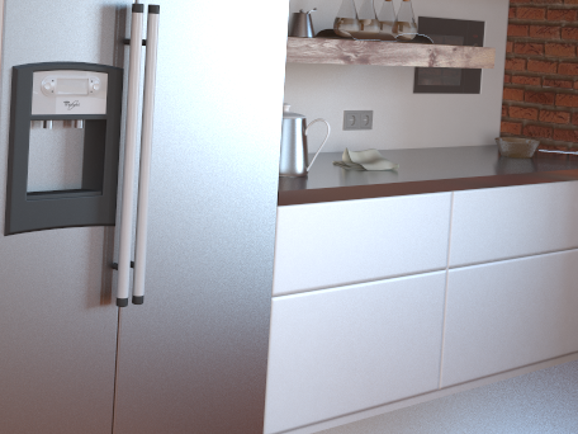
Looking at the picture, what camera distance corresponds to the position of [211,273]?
3.23 m

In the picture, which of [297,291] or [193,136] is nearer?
[193,136]

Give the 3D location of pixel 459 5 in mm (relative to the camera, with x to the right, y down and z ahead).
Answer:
(755, -931, 4846)

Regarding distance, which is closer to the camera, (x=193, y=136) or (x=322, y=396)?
(x=193, y=136)

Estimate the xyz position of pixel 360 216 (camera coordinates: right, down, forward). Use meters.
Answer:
(0.23, 0.00, 3.61)

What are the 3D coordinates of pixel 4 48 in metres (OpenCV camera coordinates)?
(-0.68, -0.41, 2.69)

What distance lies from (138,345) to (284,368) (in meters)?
0.57

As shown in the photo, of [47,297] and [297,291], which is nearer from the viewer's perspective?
[47,297]

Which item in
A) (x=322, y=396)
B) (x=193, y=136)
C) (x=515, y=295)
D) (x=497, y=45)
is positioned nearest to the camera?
(x=193, y=136)

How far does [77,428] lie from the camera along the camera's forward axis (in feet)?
9.93

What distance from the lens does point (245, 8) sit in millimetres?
3147

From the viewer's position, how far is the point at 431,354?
3.96 metres

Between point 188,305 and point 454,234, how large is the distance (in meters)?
1.16

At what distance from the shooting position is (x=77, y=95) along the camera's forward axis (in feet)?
9.29

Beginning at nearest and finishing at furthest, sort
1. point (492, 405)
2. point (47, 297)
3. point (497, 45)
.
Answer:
1. point (492, 405)
2. point (47, 297)
3. point (497, 45)

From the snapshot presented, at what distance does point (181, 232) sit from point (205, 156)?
0.72 ft

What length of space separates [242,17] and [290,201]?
1.94ft

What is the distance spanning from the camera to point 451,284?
3.98m

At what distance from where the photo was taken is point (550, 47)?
4.93 metres

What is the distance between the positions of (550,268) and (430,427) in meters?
3.13

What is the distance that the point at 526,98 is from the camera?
5050 millimetres

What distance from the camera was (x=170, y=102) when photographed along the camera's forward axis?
3035mm

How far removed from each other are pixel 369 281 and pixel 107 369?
1.01 m
